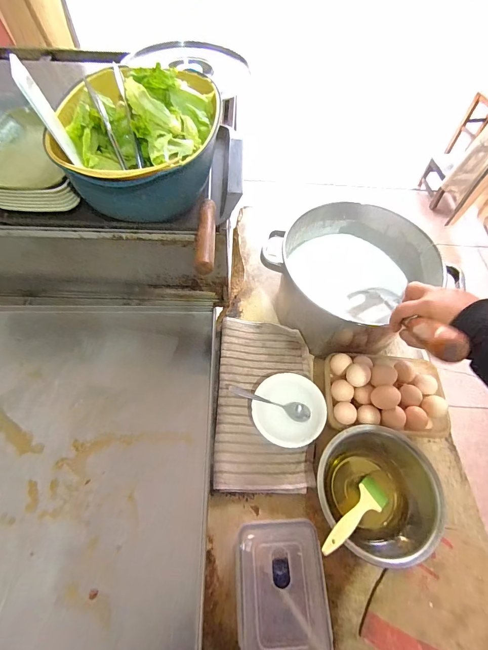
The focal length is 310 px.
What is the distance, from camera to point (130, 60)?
729mm

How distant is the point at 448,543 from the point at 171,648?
470 mm

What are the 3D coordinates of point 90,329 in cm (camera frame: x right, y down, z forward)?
(-33.9, 0.9, 68.0)

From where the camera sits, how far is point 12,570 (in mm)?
461

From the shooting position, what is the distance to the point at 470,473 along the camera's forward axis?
1356 mm

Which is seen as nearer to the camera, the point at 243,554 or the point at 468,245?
the point at 243,554

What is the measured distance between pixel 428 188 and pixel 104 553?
2.727 metres

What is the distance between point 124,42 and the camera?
1767 millimetres

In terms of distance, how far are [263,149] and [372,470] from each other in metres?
2.578

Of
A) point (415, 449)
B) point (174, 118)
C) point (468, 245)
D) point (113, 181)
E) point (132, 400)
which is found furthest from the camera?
point (468, 245)

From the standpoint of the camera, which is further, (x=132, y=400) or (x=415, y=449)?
(x=132, y=400)

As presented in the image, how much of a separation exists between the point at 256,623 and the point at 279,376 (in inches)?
14.42

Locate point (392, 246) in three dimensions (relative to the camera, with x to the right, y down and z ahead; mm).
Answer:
(343, -181, 714)

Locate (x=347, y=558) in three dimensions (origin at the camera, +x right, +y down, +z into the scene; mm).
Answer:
(175, 395, 522)

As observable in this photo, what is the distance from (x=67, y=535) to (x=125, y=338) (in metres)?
0.356

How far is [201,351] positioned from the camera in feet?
2.115

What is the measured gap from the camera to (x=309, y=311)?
671mm

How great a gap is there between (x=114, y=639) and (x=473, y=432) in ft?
5.080

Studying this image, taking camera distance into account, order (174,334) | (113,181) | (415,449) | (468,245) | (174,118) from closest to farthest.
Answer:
(113,181) < (174,118) < (415,449) < (174,334) < (468,245)

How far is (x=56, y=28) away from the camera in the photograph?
3.976 feet

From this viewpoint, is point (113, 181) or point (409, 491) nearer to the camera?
point (113, 181)

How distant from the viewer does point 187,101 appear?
479 mm

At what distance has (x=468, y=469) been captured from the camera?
1369mm
